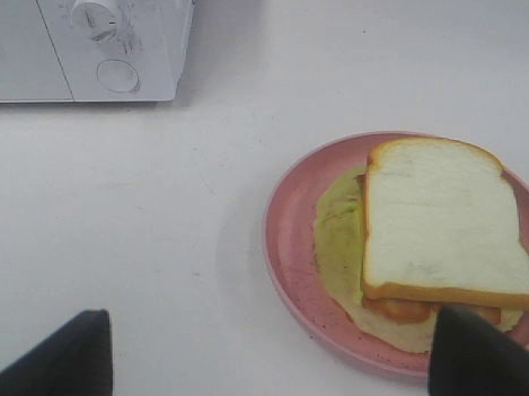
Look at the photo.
Must the end effector translate rightward to align with the pink plate near (289, 225)?
(1) No (2) Yes
Answer:
2
From the camera, how far is the pink plate near (289, 225)?
(1) 21.0 centimeters (2) 90.8 centimeters (3) 43.7 centimeters
Answer:
3
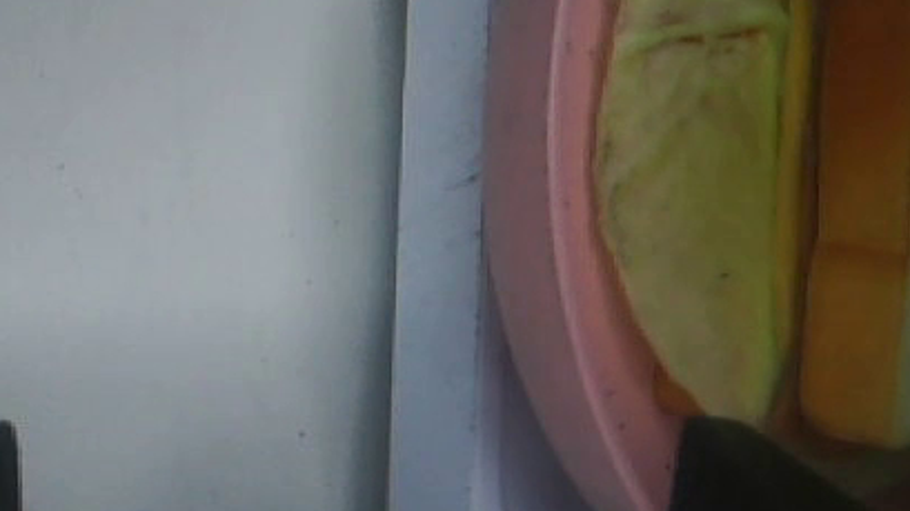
Must the end effector translate rightward to align with the sandwich near (795, 167)?
(1) Yes (2) No
Answer:
1
From the camera, how far is the sandwich near (795, 167)?
(1) 8.5 centimeters (2) 5.1 centimeters (3) 23.6 centimeters (4) 14.2 centimeters
Answer:
3
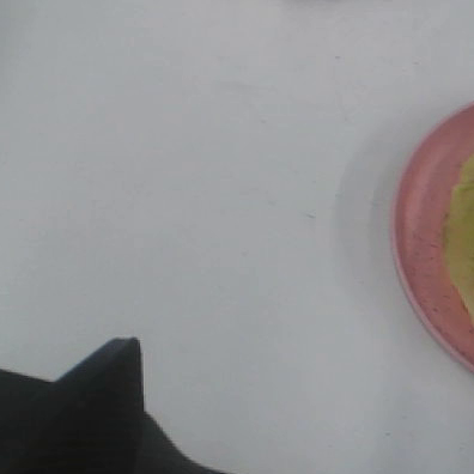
Must the end effector translate rightward to align with the round pink plate near (423, 231)?
(1) Yes (2) No
Answer:
1
From the camera, how far is the round pink plate near (423, 231)?
(1) 39.6 centimeters (2) 28.0 centimeters (3) 19.8 centimeters (4) 14.0 centimeters
Answer:
1
